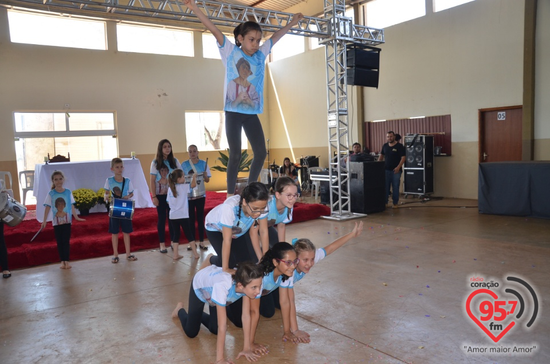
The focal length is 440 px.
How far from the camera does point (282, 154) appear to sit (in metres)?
14.3

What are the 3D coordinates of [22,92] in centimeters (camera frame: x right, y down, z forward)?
(-611, -217, 1056)

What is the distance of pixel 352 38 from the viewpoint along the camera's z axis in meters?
7.87

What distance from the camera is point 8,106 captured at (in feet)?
34.1

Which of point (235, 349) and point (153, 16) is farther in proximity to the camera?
point (153, 16)

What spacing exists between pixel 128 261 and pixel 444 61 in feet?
25.6

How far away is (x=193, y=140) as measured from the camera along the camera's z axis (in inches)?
528

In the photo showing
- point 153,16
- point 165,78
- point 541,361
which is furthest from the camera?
point 165,78

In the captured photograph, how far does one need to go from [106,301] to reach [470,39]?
858 centimetres

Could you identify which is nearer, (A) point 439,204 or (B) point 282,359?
(B) point 282,359

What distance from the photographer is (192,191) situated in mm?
5523

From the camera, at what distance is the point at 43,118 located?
1097cm

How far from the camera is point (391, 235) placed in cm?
614

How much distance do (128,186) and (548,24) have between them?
25.6 ft

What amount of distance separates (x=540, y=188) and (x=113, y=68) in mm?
10315

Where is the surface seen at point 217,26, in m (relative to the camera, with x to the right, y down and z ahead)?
(-1.70, -4.60, 12.89)

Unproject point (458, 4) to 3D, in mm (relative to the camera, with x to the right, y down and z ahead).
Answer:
(3887, -3772, 9281)

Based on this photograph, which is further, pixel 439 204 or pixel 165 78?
pixel 165 78

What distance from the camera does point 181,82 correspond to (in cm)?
1285

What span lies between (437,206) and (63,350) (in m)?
7.44

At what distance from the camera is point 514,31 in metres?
8.36

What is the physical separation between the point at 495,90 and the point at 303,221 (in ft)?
15.5

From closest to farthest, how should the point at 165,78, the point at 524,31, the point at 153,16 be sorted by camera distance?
1. the point at 153,16
2. the point at 524,31
3. the point at 165,78
